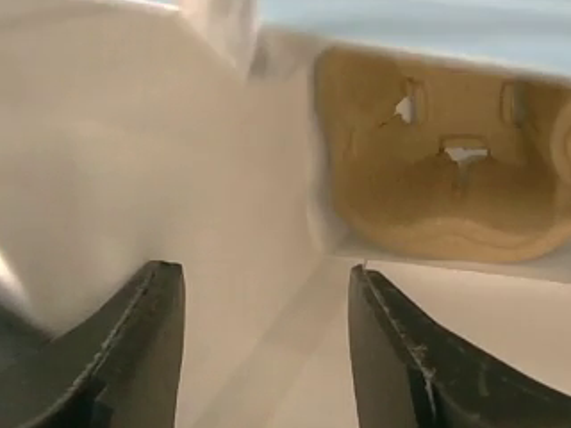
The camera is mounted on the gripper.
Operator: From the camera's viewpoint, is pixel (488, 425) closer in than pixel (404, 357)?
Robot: Yep.
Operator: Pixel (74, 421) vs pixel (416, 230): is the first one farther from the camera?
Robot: Nope.
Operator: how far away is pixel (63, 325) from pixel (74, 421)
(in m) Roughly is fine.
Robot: 0.05
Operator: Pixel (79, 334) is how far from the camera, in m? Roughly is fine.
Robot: 0.10
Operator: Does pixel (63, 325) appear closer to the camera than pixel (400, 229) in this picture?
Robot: Yep.
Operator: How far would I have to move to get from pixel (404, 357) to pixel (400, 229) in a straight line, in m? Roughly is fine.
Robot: 0.20
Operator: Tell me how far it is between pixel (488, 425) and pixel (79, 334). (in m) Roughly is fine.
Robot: 0.06
